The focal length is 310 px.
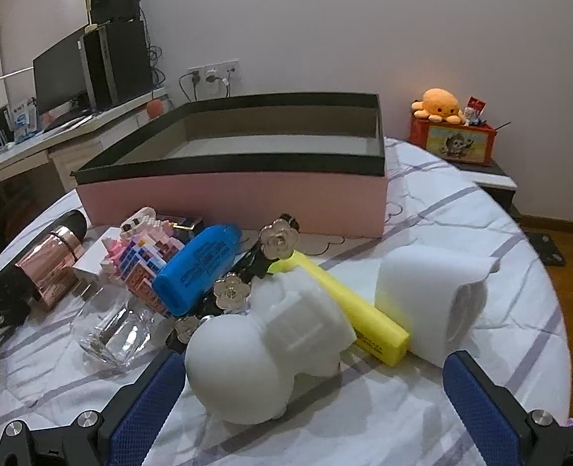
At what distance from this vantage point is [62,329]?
6.28 inches

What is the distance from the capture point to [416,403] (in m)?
0.106

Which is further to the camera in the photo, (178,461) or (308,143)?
(308,143)

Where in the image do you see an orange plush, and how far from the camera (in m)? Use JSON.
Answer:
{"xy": [441, 105], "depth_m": 0.965}

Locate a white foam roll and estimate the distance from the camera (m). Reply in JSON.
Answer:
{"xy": [433, 293], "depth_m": 0.112}

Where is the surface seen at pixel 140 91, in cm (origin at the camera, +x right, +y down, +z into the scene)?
(-64.1, -62.7, 113.8)

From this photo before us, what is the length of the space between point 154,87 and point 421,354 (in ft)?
4.938

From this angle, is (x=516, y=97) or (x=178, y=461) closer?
(x=178, y=461)

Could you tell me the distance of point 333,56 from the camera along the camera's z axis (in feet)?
3.665

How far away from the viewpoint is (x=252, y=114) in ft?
1.328

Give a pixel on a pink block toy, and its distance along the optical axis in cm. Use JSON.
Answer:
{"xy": [143, 258], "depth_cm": 14.6}

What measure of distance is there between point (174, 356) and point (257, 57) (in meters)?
1.333

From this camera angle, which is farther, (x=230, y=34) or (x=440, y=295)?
(x=230, y=34)

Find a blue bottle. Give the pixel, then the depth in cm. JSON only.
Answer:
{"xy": [198, 268], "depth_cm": 14.7}

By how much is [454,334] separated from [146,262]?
0.490ft

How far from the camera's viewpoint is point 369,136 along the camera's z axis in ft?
1.216

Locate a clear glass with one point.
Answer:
(116, 334)

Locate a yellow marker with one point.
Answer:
[353, 309]

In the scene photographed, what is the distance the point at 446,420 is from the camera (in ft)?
0.314

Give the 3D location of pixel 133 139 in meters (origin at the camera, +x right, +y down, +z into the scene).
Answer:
(-0.183, -0.115, 0.326)

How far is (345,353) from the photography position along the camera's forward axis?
0.133 m

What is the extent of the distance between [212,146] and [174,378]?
343 mm

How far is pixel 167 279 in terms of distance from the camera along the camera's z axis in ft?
0.410
